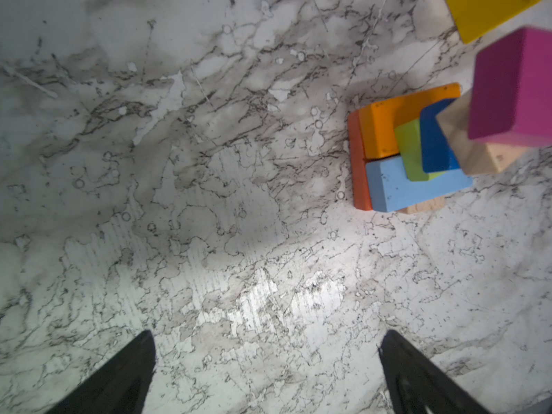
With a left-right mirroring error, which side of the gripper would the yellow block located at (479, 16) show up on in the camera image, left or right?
Left.
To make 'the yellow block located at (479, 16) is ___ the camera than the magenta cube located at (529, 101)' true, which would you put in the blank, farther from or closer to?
Farther from.
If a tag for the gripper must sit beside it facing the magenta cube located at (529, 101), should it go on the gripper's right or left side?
Right.
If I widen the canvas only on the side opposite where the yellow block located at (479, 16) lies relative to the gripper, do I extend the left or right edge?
Left.
